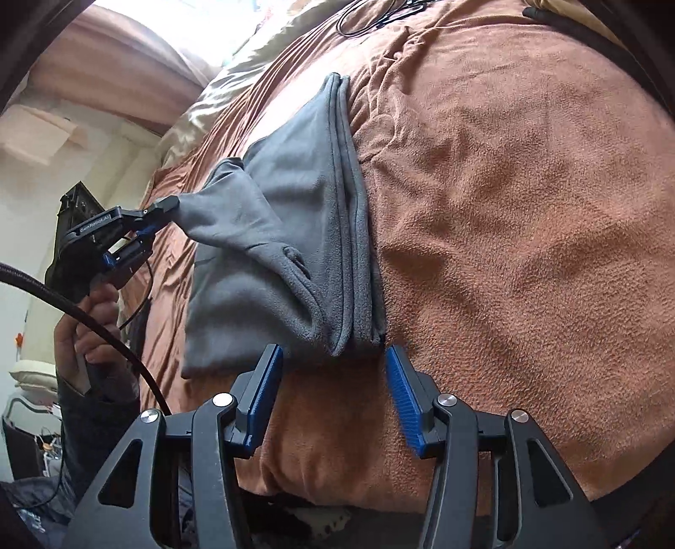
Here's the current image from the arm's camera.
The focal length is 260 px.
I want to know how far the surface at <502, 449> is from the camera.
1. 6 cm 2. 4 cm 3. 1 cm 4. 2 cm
1. 6 cm
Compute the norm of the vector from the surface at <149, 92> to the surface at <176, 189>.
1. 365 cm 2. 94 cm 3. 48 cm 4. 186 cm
2. 94 cm
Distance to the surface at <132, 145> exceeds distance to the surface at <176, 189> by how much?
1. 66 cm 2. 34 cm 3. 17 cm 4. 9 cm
2. 34 cm
